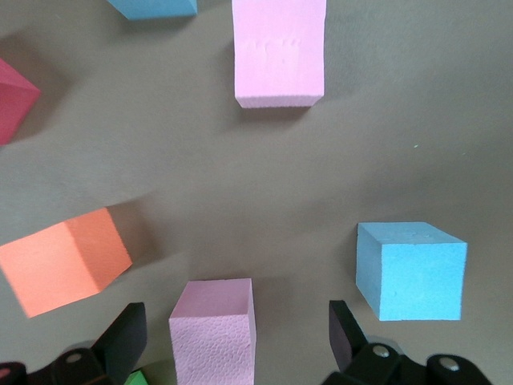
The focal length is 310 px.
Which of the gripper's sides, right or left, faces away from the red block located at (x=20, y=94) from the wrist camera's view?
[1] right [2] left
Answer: 1
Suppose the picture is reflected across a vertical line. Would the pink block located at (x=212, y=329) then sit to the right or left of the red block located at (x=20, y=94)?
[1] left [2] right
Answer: 1
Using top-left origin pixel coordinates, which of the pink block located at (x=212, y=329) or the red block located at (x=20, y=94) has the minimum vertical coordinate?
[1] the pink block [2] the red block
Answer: 2
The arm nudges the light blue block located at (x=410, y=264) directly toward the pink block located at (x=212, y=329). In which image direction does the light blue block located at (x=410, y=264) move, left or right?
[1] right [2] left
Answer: 2
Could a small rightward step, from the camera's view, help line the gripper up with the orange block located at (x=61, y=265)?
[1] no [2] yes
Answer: 1
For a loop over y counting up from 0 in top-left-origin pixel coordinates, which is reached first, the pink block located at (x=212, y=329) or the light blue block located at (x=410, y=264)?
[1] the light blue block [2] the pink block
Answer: 1
